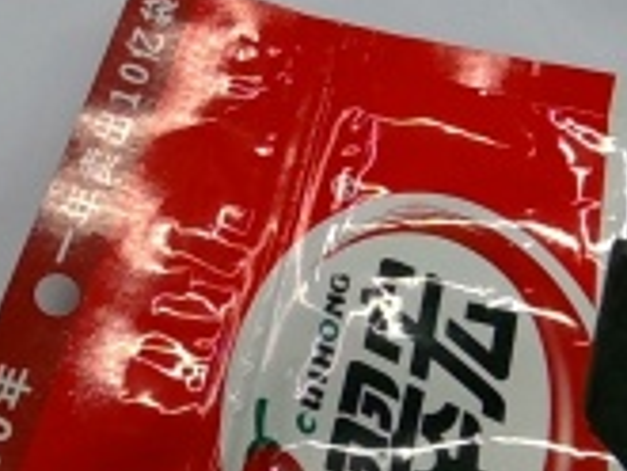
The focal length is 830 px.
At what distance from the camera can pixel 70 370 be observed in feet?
0.455

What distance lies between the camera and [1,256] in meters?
0.167

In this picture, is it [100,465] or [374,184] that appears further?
[374,184]

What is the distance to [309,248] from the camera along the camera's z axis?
15.9 centimetres

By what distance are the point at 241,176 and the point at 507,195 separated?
0.167 ft

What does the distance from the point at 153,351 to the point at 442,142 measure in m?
0.072

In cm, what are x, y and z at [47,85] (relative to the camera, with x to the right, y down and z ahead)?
(-6.4, -3.7, 19.2)

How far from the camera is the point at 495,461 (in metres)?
0.144

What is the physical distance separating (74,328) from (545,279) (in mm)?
86

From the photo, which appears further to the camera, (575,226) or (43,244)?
(575,226)

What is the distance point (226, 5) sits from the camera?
0.581ft

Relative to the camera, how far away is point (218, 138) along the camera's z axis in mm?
165

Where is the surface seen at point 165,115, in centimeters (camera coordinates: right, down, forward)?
(-3.0, -2.4, 16.4)

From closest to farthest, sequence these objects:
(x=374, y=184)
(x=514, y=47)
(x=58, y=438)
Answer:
1. (x=58, y=438)
2. (x=374, y=184)
3. (x=514, y=47)

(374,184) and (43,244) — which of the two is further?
(374,184)

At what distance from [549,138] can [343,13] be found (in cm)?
6.1

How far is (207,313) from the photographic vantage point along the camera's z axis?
149 mm

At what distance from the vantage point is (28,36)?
200 millimetres

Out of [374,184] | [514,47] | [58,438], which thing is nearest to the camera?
[58,438]

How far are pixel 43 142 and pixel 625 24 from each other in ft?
0.450

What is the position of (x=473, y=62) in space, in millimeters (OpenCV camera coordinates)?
(32, -36, 182)

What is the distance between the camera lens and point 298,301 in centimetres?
15.4
